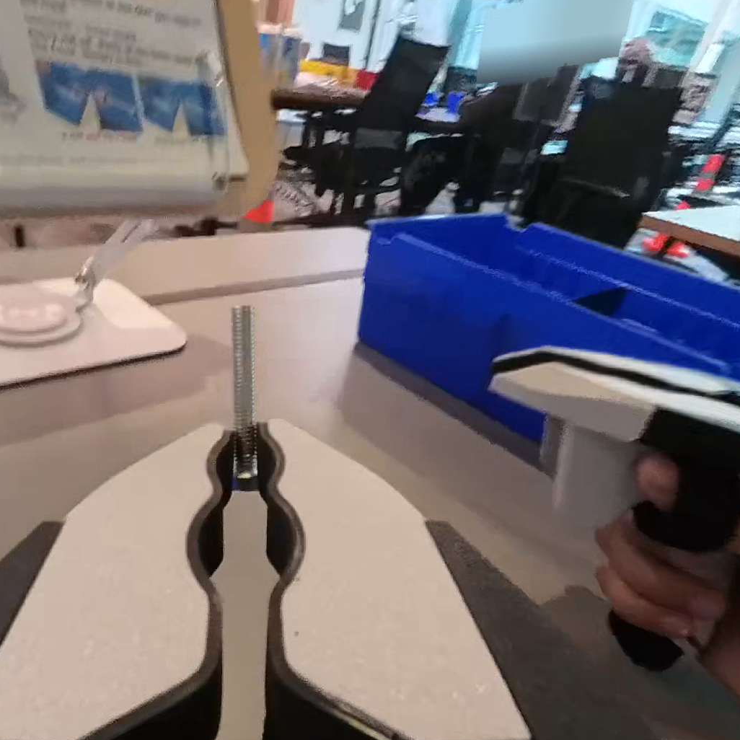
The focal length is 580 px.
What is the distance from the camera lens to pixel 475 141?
3.798 m

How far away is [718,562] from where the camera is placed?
0.258 meters

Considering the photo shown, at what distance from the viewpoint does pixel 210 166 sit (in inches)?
16.32

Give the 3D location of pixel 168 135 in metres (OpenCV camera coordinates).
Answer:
(-0.137, -0.149, 0.391)

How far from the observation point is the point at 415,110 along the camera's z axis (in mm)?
3261

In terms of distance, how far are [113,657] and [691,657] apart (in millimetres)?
319

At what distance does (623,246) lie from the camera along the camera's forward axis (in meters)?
2.513

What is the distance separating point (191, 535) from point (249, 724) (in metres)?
0.160

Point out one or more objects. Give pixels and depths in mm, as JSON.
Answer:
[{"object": "silver bolt", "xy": [243, 369], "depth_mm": 134}, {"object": "blue bin", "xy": [496, 303], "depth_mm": 455}]

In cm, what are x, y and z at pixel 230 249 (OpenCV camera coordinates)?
(-18.2, -14.3, 73.4)

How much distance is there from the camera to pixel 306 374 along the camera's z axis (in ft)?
1.567

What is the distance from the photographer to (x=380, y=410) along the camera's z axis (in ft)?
1.490

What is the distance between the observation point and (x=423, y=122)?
3.418 m
